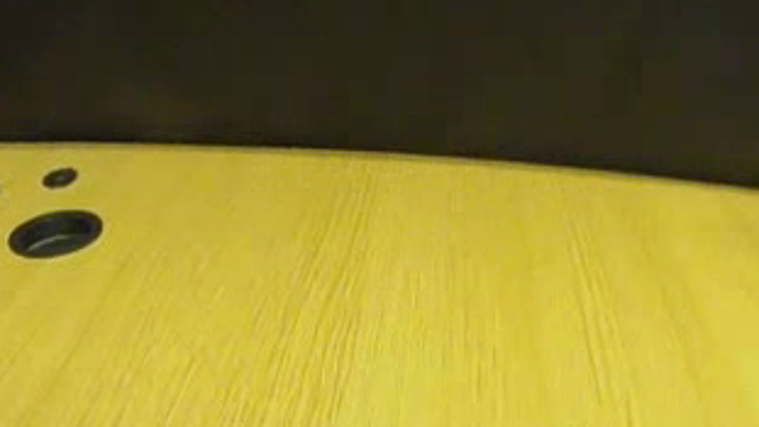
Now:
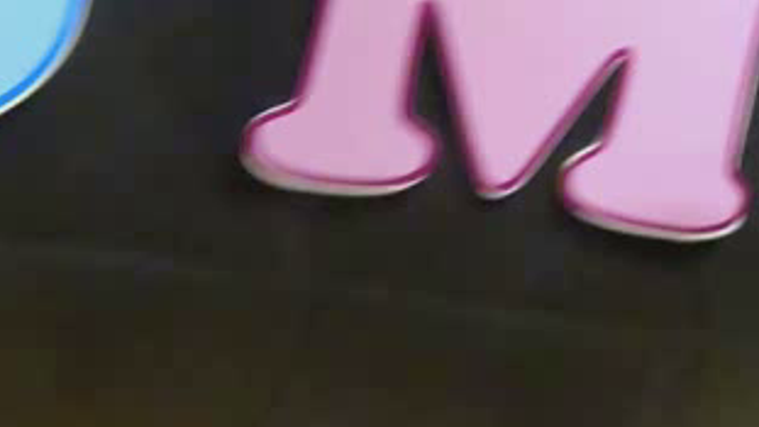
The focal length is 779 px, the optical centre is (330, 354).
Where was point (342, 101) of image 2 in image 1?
out of view
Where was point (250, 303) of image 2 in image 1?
out of view
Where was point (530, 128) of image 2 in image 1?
out of view
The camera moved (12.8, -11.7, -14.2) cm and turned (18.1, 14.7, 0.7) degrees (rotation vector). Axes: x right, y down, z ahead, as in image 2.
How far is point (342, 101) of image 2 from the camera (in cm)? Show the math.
Same point in image 1: out of view, so can't triangulate
Estimated depth ≈ 45.5 cm
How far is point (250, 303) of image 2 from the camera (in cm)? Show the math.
Same point in image 1: out of view, so can't triangulate
Estimated depth ≈ 53.0 cm
